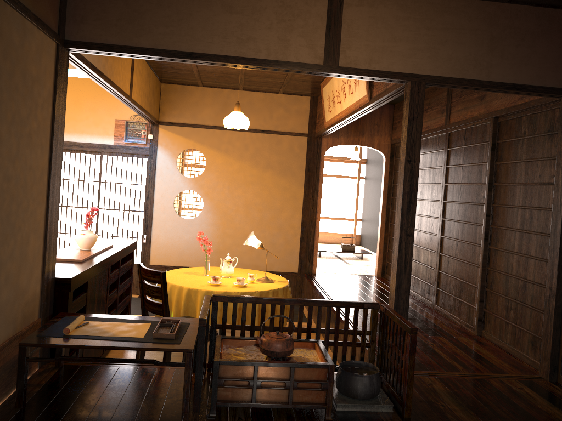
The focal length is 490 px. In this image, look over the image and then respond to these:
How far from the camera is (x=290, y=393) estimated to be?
8.41 ft

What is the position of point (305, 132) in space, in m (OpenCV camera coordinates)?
(0.36, -0.94, 7.12)

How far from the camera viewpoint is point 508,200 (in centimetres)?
419

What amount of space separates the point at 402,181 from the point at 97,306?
2.62 metres

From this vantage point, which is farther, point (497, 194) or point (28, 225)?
point (497, 194)

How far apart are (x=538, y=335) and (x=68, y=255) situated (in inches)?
146

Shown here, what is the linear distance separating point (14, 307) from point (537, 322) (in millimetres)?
3567

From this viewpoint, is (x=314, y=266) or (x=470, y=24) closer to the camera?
(x=470, y=24)

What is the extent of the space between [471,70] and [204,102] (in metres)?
4.40

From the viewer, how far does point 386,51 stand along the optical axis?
3.26 metres

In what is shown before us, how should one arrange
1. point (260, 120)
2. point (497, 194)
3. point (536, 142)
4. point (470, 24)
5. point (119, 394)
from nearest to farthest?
point (119, 394), point (470, 24), point (536, 142), point (497, 194), point (260, 120)

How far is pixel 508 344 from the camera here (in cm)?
402

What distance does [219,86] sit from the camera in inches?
273

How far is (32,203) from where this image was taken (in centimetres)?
277

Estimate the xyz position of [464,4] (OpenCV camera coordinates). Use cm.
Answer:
(124, -131, 330)

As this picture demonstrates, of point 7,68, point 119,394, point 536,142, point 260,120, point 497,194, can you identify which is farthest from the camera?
point 260,120

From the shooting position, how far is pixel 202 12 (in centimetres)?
313

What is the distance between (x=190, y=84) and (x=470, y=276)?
4481 mm

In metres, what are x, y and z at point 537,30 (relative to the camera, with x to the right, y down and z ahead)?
(1.77, -1.14, 3.35)

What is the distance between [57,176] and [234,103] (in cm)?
417

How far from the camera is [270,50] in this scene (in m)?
3.18

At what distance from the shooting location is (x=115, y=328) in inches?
110

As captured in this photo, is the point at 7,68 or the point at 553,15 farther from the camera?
the point at 553,15
